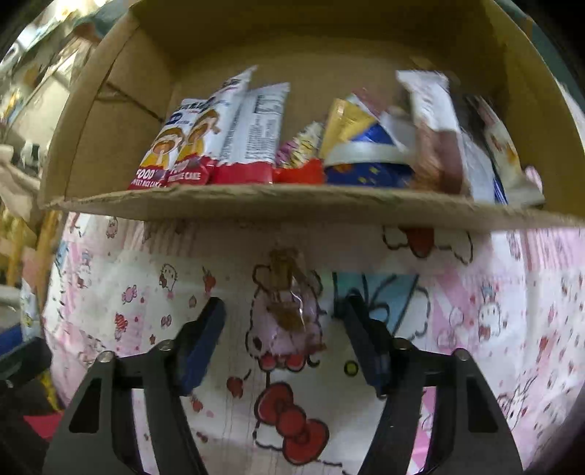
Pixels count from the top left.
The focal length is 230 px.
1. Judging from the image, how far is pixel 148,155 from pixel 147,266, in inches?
3.3 in
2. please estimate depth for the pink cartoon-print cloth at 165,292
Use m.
0.137 m
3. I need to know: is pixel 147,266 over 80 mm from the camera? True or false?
true
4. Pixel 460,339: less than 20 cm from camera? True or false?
true
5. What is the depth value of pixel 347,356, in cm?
10.8 cm
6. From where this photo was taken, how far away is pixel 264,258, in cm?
13.3 cm
